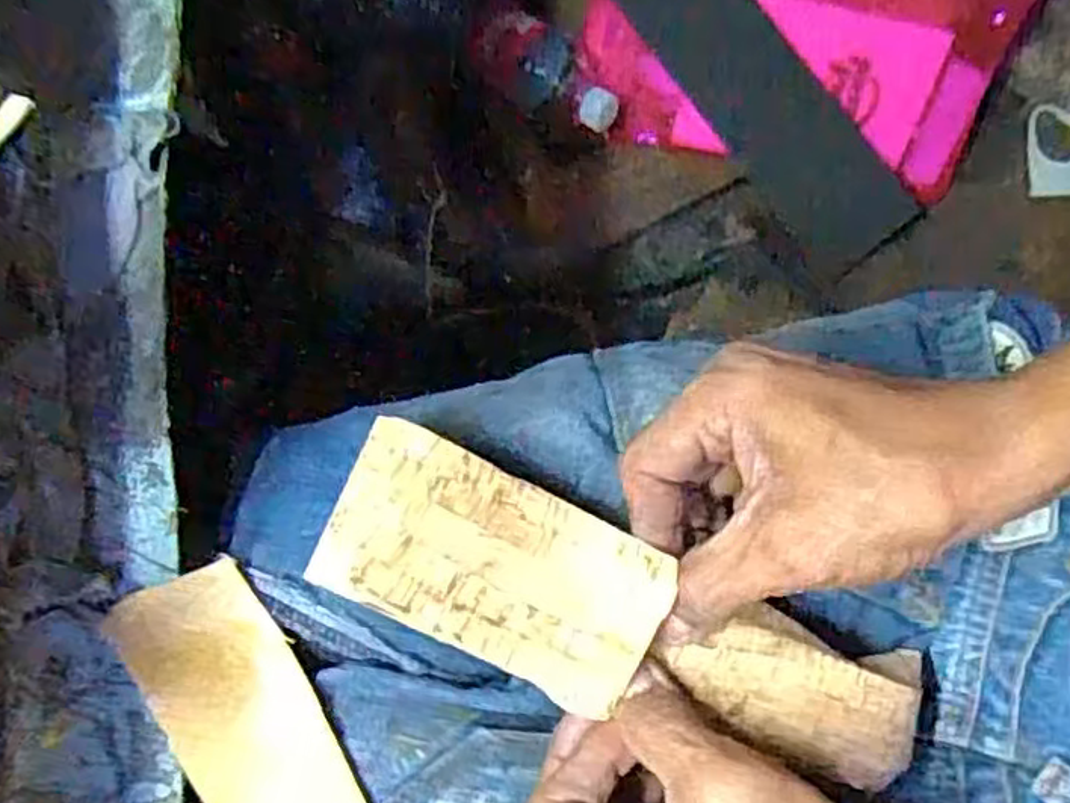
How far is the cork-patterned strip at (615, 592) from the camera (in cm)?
33.0
